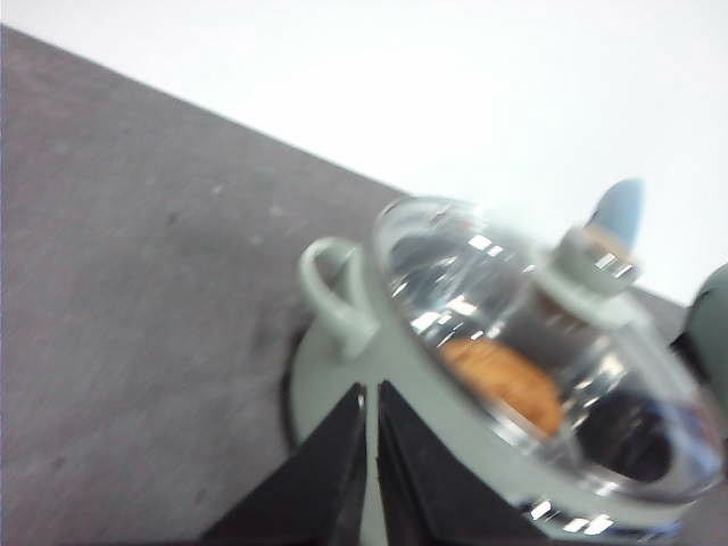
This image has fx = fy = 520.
[request] Checking: how far is the steamer at (340, 342) from my camera right now (cm)? Format: JSON
[reply] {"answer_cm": 28.1}
[request] What's the extra depth of the spot at pixel (331, 160) beyond the spot at pixel (534, 288) (cm)? Format: JSON
[reply] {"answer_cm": 45.2}
[request] camera to the orange-brown potato at (505, 381) longer than camera to the spot at pixel (510, 130)? Format: JSON
[reply] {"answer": false}
